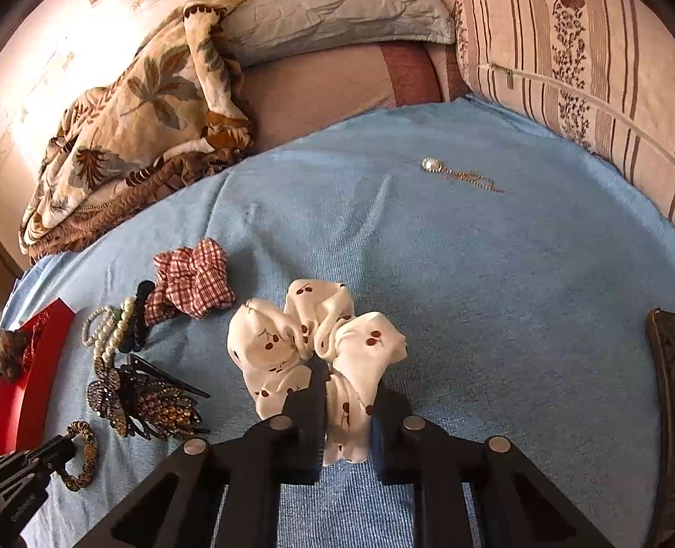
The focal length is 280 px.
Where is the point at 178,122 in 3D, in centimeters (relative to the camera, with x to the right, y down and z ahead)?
(-26.0, -25.5, 35.7)

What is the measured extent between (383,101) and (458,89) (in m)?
0.16

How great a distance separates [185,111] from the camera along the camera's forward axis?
350mm

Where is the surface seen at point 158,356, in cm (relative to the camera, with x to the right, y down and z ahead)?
(-13.5, 6.0, 17.4)

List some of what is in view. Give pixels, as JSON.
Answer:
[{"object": "grey-blue pillow", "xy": [338, 16]}, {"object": "striped floral cushion", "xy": [598, 80]}]

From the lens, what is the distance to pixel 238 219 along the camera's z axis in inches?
10.49

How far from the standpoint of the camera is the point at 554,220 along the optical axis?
0.552 feet

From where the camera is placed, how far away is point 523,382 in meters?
0.10

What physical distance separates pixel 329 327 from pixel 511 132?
0.36 metres

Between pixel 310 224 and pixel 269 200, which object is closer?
pixel 310 224

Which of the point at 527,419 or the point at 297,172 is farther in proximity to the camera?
the point at 297,172

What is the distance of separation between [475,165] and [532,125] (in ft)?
0.56

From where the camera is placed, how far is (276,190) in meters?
0.29

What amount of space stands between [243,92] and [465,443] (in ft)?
1.64

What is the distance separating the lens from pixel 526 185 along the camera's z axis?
8.03 inches

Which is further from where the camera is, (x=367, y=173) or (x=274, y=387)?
(x=367, y=173)

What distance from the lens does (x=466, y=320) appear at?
0.14 metres

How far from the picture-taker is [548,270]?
141 mm
